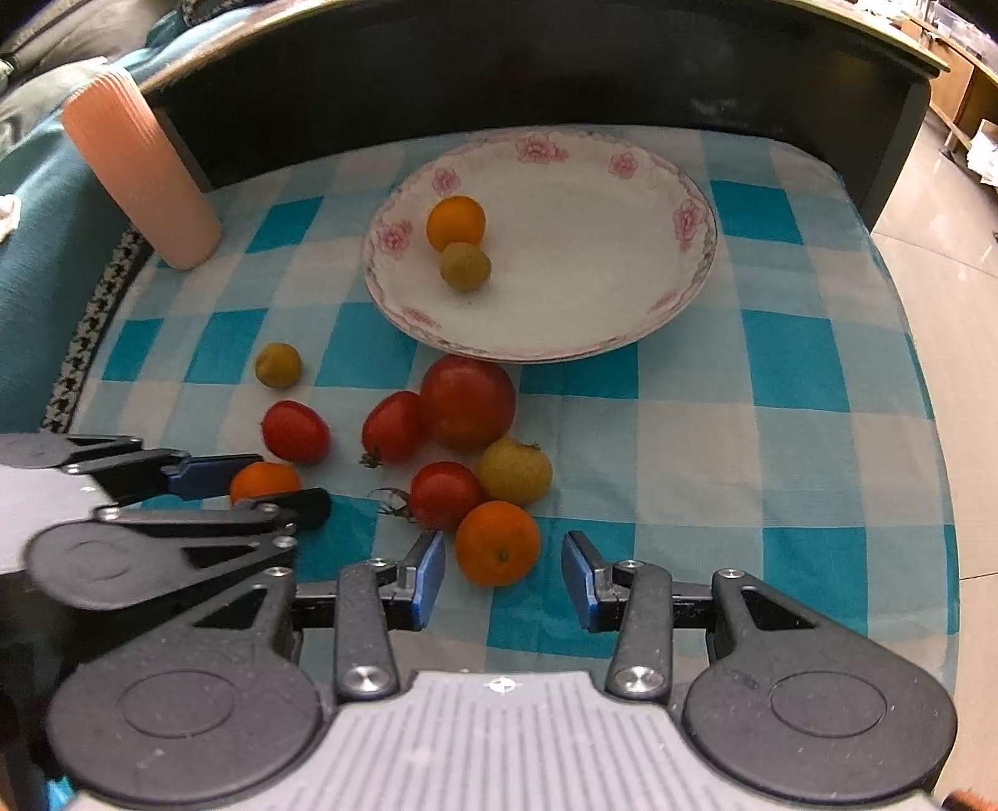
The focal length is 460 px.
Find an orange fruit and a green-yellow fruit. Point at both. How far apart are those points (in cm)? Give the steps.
Orange fruit: pixel (497, 544), depth ≈ 16.6 cm
Green-yellow fruit: pixel (514, 471), depth ≈ 18.1 cm
Difference across the image ≈ 2.7 cm
Depth difference = 18.1 - 16.6 = 1.5 cm
Straight-line distance = √(difference across the image² + depth difference²) = √(2.7² + 1.5²) = 3.1 cm
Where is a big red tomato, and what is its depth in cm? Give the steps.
Location: (466, 395)
Edges: (419, 398), (514, 412)
Apparent size = √((514 - 419)² + (412 - 398)²) = 96 px
Actual size ≈ 4.1 cm
Distance = focal length × actual size / apparent size = 460 × 4.1 / 96 = 19.6 cm
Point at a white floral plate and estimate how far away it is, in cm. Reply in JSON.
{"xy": [600, 240], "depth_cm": 23.7}
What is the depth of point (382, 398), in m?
0.228
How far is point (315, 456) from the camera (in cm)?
20.9
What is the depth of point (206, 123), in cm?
27.9
